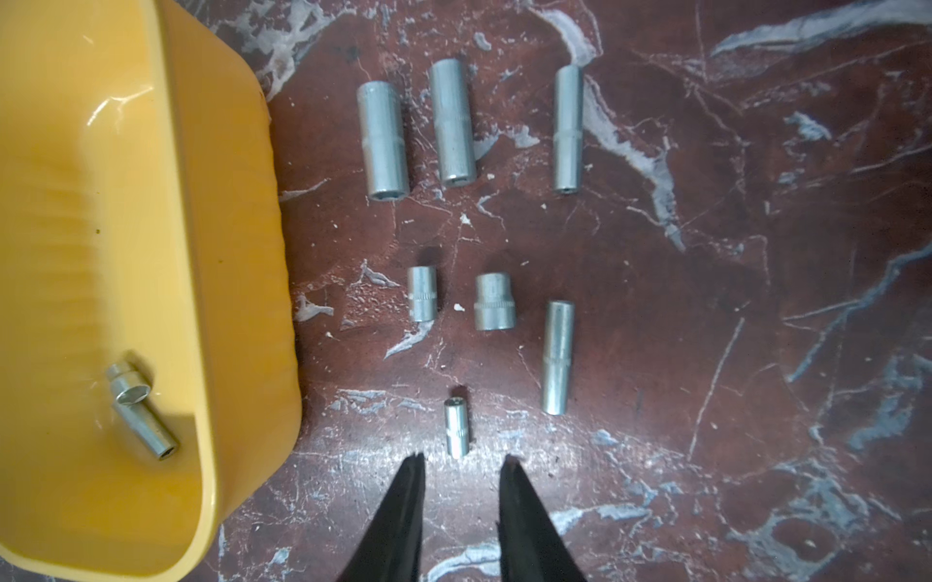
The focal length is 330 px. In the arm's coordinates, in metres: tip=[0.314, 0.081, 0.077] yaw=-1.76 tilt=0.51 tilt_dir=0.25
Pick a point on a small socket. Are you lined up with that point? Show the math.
Small socket: at (457, 428)
Going straight down, the gripper lands at: (492, 396)
Offset right in the image ≈ -0.016 m
Offset up in the image ≈ -0.013 m
Image right, in the arm's axes = (cos(yaw), sin(yaw)) = (cos(-1.76), sin(-1.76)) = (-0.188, -0.982)
Image up, in the arm's axes = (-sin(yaw), cos(yaw)) = (0.982, -0.188)
Move = offset right · image right + offset up · image up = -0.016 · (-0.188, -0.982) + (-0.013) · (0.982, -0.188) = (-0.010, 0.018) m
Target = tip + move = (0.314, 0.081) + (-0.010, 0.018) = (0.304, 0.099) m
Distance to move = √((-0.010)² + 0.018²) = 0.021 m
Lined up (within 0.02 m)? 0.021 ≥ 0.02, so no
